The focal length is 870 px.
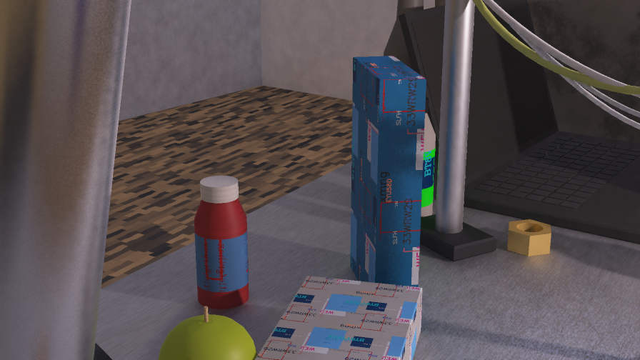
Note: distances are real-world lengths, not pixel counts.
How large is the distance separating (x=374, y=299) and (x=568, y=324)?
0.161 m

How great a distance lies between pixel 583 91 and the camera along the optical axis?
65.3cm

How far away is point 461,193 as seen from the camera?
807 mm

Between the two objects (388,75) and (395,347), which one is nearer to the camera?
(395,347)

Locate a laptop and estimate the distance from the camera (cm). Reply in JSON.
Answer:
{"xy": [526, 135], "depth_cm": 110.1}

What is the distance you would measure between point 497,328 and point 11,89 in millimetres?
479

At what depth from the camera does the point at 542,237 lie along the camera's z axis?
799 millimetres

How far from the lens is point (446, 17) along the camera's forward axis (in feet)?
2.498

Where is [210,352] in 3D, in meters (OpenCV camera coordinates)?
(-0.067, 0.106, 0.534)

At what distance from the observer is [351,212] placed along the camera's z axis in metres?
0.760

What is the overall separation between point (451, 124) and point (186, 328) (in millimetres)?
341

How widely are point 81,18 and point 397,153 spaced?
1.314 feet

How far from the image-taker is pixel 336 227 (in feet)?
2.856

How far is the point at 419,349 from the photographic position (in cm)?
63.7

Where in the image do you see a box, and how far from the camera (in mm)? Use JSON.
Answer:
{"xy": [386, 170], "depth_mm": 653}

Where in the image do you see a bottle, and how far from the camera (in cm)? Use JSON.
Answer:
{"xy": [221, 245], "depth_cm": 68.1}

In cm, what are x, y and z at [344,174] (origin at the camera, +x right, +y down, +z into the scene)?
(2.9, -0.6, 103.5)

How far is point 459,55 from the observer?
2.502 feet

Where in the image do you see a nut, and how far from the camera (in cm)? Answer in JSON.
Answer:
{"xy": [529, 237], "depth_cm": 79.5}

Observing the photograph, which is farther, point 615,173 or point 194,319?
point 615,173

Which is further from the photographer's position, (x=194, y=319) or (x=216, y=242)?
(x=216, y=242)
